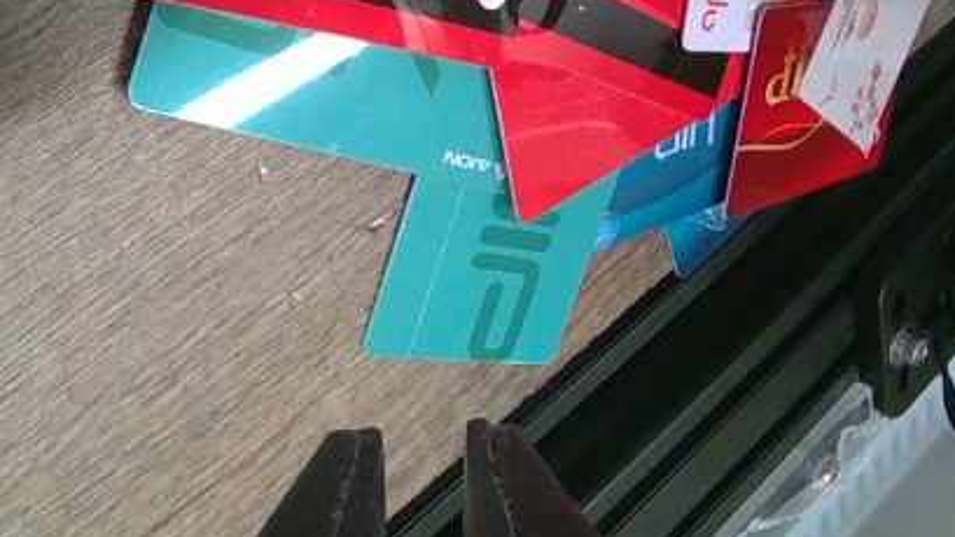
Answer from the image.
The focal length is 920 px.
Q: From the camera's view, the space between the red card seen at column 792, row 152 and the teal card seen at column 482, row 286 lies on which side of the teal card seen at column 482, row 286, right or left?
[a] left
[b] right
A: b
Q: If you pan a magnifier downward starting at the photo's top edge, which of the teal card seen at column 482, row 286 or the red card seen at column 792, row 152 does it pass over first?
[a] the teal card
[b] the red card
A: b
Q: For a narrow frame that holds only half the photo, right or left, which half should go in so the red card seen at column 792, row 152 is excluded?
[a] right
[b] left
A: b
